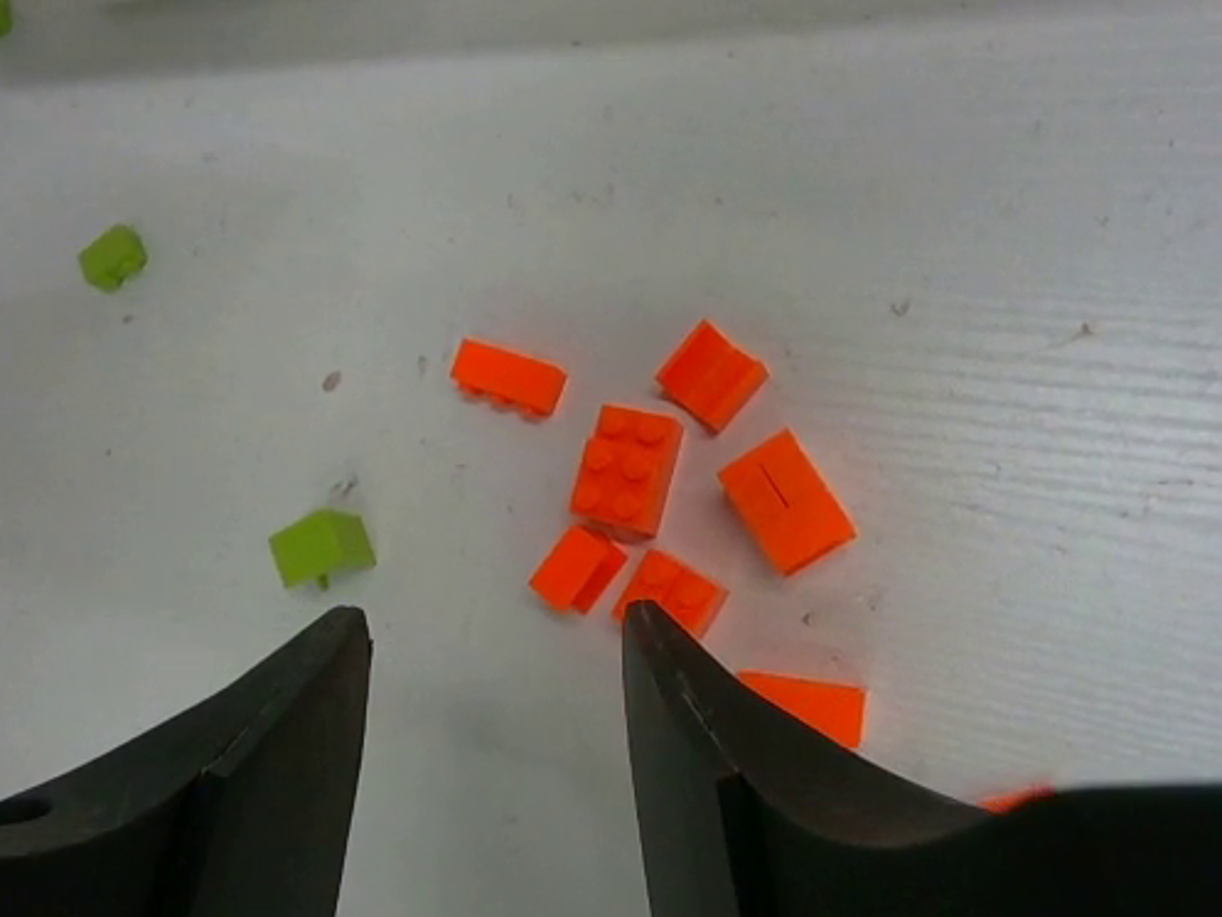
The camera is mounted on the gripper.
> Is the strip of image to the left of the lime green brick near <318, 547> narrower than the strip to its right?
[A] no [B] yes
[B] yes
> In image coordinates where x increases rightward, what sign, negative or positive, does the horizontal displacement from the lime green brick near <318, 547> to the small smooth orange brick near <586, 559> have?
[A] positive [B] negative
[A] positive
> If you crop this photo from the top edge downward, is the lime green brick near <318, 547> the last of the two to be cut away, compared with the small orange lego near <711, 379>?
[A] yes [B] no
[A] yes
